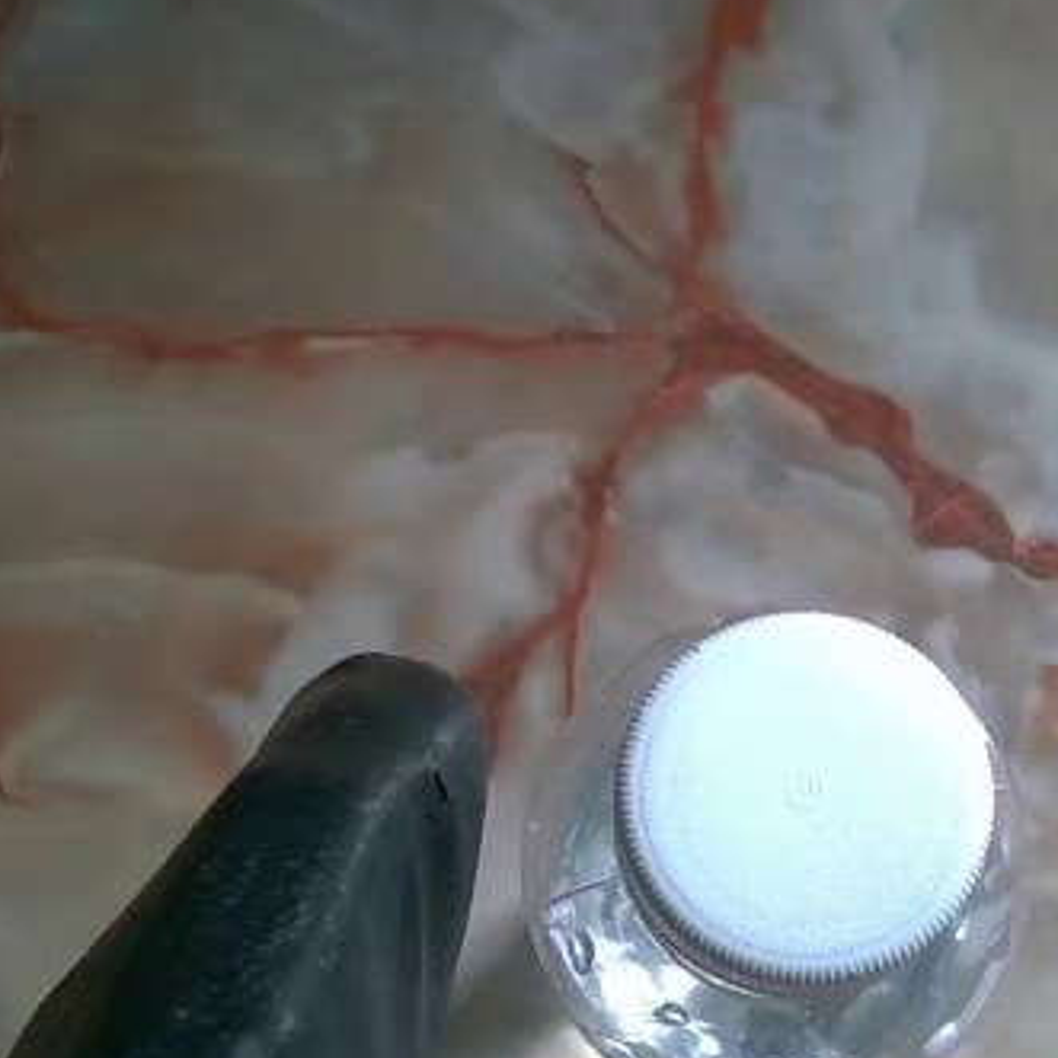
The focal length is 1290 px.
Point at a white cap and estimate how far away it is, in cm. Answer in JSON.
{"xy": [807, 768], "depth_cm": 9.6}
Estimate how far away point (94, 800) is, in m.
0.229
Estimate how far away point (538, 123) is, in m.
0.262
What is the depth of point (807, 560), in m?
0.240
